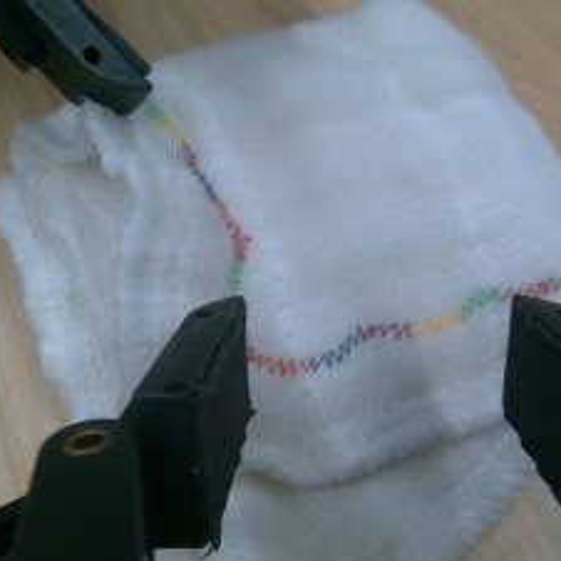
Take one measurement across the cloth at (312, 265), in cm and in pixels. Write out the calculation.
Actual span: about 14.5 cm
Endpoints: (191, 53), (470, 540)
Span in pixels = sqrt((470 - 191)^2 + (540 - 53)^2) = 561 px
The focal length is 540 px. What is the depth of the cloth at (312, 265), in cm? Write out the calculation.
Distance from the camera = focal length * actual span / span in pixels = 540 * 14.5 / 561 = 14.0 cm
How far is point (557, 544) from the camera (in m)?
0.128
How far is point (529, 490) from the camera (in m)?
0.131
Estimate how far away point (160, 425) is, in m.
0.065
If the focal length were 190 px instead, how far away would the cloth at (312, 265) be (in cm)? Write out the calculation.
Distance from the camera = focal length * actual span / span in pixels = 190 * 14.5 / 561 = 4.9 cm
